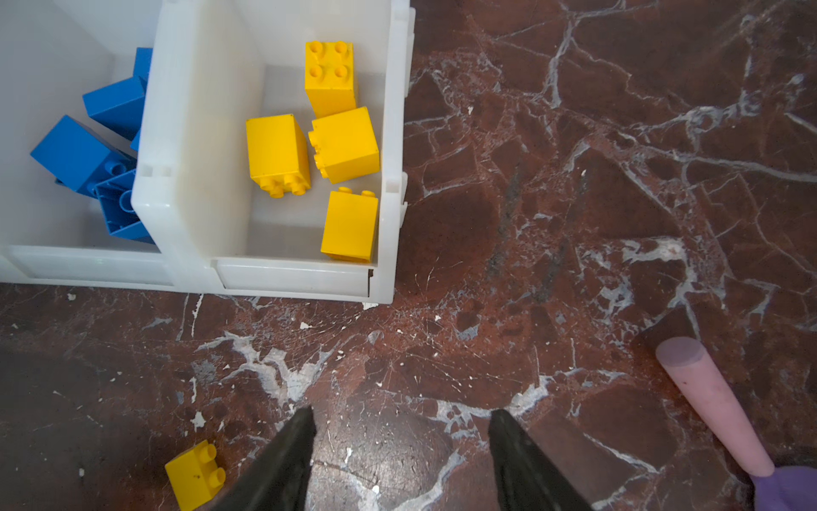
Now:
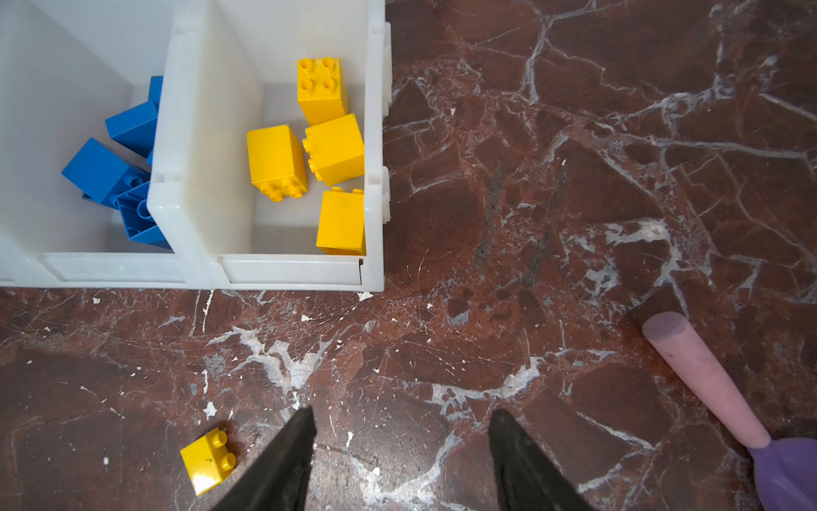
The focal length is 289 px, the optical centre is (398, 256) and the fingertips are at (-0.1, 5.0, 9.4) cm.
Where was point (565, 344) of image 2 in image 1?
[576, 364]
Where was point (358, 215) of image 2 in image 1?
[369, 221]
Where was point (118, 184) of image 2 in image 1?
[97, 170]
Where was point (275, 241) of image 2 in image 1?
[274, 241]
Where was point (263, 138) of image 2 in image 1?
[264, 128]
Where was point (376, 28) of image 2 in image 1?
[400, 13]
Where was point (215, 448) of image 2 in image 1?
[203, 463]
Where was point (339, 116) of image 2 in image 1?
[351, 109]
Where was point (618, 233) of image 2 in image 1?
[634, 251]
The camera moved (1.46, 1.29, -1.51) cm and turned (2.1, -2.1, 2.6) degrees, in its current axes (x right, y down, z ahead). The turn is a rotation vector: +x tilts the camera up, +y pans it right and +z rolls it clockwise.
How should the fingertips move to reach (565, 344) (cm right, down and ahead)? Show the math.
In image 1: (576, 364)
Lens distortion: small
Without the rotation = (576, 364) rotated by (-2.1, 2.1, -2.6) degrees = (599, 370)
Shift in x = 599 − 565 = 34 px
Pixels from centre = 599 − 398 = 201 px
Depth = (focal length × move right − pixels from centre × move ahead) / shift = (289 × 1.46 − 201 × (-1.51)) / 34 = (421.94 − (-303.51)) / 34 = 725.45 / 34 = 21.3 cm
Right of the camera ≈ 12.3 cm
Down from the camera ≈ 6.1 cm
From the fingertips = (right, down, depth) − fingertips = (12.3, 6.1, 21.3) − (-0.1, 5.0, 9.4) = (12.4, 1.1, 11.9) cm
Would closing now pinch that exact spot? no
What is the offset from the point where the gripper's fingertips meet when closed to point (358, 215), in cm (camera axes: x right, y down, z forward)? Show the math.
In image 1: (369, 221)
Lens distortion: small
Without the rotation = (369, 221) rotated by (-2.1, 2.1, -2.6) degrees = (378, 233)
Shift in x = 378 − 358 = 20 px
Pixels from centre = 378 − 398 = -20 px
Depth = (focal length × move right − pixels from centre × move ahead) / shift = (289 × 1.46 − (-20) × (-1.51)) / 20 = (421.94 − 30.2) / 20 = 391.74 / 20 = 19.6 cm
Right of the camera ≈ -2.7 cm
Down from the camera ≈ -2.6 cm
From the fingertips = (right, down, depth) − fingertips = (-2.7, -2.6, 19.6) − (-0.1, 5.0, 9.4) = (-2.6, -7.6, 10.2) cm
Would closing now pinch that exact spot? no
